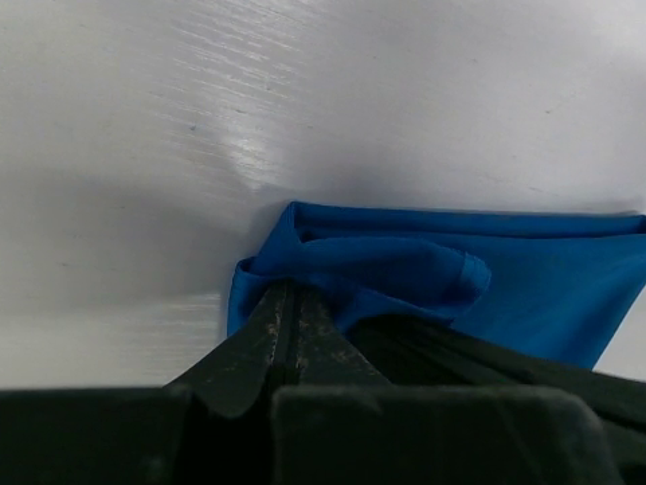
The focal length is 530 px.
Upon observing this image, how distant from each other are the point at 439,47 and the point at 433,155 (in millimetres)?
31

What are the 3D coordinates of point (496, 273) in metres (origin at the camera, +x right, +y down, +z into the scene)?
(0.062, 0.011, 0.188)

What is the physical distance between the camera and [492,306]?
199mm

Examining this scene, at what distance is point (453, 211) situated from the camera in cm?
16.9

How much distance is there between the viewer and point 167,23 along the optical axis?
0.11 m

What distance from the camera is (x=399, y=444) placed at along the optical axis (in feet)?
0.10

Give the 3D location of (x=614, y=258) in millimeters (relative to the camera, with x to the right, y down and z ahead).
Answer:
(114, 6, 205)

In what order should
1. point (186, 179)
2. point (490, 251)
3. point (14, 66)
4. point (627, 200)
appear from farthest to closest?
point (627, 200) → point (490, 251) → point (186, 179) → point (14, 66)

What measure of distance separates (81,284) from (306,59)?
0.08 metres

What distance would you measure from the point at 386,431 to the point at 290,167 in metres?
0.11

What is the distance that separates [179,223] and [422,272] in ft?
0.24

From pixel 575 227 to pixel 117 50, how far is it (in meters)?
0.17

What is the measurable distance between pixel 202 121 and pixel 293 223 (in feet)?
0.12

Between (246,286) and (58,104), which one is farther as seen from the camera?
(246,286)

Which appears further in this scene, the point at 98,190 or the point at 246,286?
the point at 246,286

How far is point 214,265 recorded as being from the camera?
145 mm

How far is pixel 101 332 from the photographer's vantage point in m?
0.14

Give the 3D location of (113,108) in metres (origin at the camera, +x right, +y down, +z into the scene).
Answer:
(-0.046, -0.029, 0.113)

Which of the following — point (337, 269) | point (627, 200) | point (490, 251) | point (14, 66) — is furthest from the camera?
point (627, 200)

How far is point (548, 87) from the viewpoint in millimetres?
157

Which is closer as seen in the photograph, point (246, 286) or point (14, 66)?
point (14, 66)

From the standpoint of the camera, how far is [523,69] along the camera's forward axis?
5.88 inches

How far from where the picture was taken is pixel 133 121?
116mm
